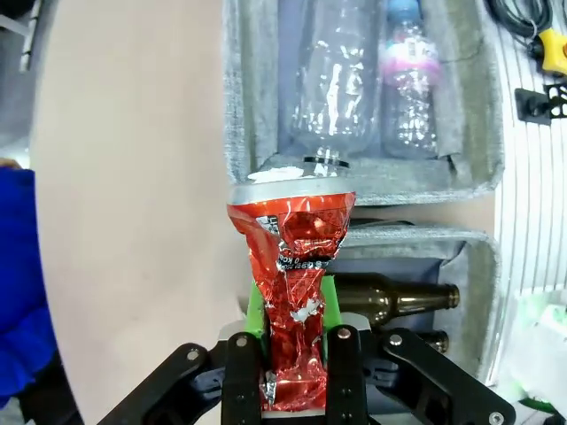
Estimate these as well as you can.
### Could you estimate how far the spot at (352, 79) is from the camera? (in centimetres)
Its depth is about 30.7cm.

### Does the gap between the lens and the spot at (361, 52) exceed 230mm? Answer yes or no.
yes

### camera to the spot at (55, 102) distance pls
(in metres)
It's roughly 0.345m from the lens.

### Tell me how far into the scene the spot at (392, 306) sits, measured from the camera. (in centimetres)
28.6cm, roughly.

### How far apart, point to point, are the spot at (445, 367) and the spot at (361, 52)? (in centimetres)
Close to 31.3cm.

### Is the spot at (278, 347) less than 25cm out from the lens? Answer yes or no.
yes

